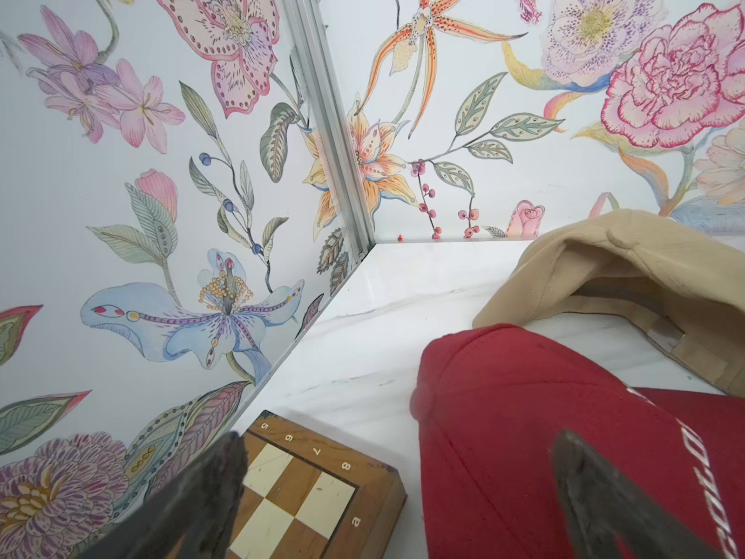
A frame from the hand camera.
Input: Viewing the camera frame through a mirror by mistake, on which side of the gripper would the dark red cap at (x=741, y=464) seem to be, right or left?
Output: left
Input: For a loop over y counting down from height-1 in top-left-origin pixel coordinates, which is reached first, the tan cap at (x=722, y=330) or the dark red cap at (x=741, y=464)?
Output: the dark red cap
